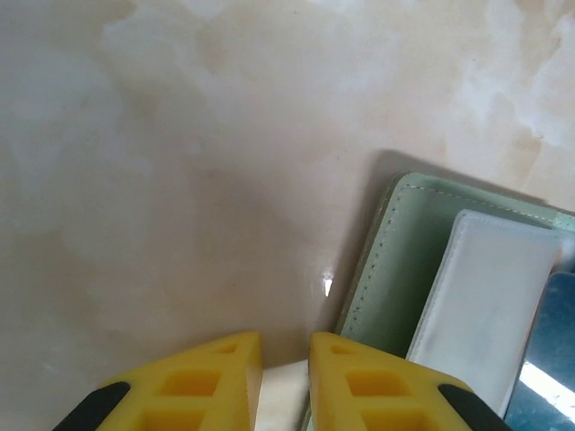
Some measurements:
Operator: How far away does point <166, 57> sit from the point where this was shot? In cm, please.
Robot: approx. 6.8 cm
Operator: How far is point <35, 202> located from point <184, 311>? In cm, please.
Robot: approx. 3.9 cm
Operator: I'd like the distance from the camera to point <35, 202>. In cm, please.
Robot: approx. 7.0 cm
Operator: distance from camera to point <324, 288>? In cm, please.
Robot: approx. 9.2 cm
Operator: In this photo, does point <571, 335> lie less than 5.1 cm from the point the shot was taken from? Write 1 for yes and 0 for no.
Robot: 0
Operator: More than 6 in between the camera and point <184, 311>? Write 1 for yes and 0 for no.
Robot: 0
